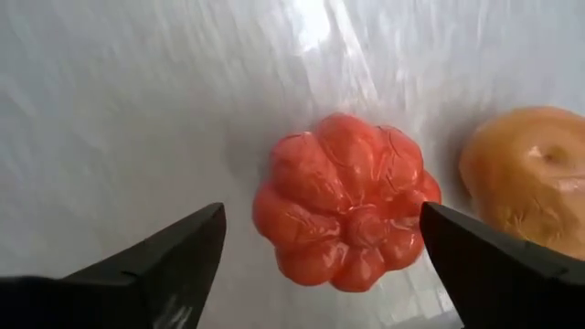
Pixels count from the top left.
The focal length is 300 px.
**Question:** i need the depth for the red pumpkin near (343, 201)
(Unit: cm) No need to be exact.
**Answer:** About 12 cm.

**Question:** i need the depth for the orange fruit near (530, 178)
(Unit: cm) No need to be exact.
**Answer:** About 13 cm.

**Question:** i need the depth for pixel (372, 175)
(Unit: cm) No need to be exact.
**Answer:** About 12 cm.

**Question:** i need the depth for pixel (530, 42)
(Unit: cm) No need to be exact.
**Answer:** About 16 cm.

